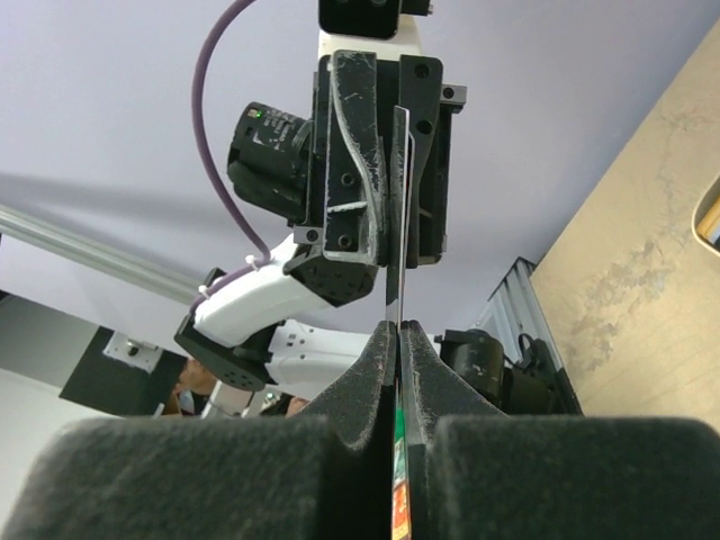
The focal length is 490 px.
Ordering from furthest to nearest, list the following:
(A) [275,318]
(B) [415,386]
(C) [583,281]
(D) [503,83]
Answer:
(D) [503,83], (C) [583,281], (A) [275,318], (B) [415,386]

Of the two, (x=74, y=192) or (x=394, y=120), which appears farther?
(x=74, y=192)

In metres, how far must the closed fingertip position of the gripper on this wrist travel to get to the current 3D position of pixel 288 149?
0.199

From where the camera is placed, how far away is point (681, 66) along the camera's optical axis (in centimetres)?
61.6

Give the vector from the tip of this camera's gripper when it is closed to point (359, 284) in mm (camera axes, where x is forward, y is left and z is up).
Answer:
(238, 12, 7)

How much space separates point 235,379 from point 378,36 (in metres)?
0.426

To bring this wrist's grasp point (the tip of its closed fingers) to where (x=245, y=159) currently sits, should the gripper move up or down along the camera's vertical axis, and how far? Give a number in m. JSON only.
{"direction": "up", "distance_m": 0.089}

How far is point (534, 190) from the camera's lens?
0.723m

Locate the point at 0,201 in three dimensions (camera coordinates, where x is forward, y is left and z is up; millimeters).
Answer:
(817, 564, 107)

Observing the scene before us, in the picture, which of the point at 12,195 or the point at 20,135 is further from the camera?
the point at 12,195

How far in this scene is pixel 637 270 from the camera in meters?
0.505

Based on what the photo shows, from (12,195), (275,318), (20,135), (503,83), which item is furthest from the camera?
(12,195)

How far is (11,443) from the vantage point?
9.154 ft

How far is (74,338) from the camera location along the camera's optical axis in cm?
319.5

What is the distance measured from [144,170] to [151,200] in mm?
49

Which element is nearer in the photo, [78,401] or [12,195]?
[12,195]

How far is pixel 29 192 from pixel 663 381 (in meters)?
0.903

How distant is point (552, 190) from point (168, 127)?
0.570m

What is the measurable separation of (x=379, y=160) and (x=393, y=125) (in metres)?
0.024

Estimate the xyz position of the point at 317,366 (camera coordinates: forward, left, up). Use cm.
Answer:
(53.7, 4.5, -10.5)

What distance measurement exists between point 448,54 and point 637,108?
0.274 metres

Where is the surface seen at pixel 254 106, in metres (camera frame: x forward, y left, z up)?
(0.328, 0.068, 0.107)

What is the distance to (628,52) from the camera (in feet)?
2.008

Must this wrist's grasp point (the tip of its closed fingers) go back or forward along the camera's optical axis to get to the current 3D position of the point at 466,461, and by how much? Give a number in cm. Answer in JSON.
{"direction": "back", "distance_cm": 11.8}

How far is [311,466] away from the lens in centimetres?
3.2

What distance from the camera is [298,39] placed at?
64.7cm

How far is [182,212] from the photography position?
31.32 inches
